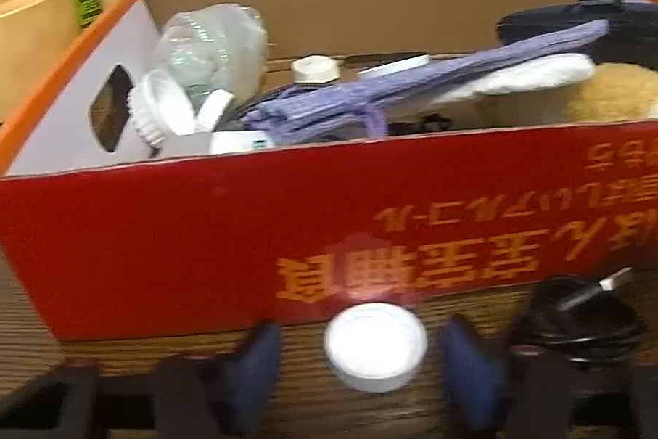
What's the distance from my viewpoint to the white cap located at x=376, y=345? That's 158 millimetres.
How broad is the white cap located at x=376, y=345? Approximately 31 millimetres.
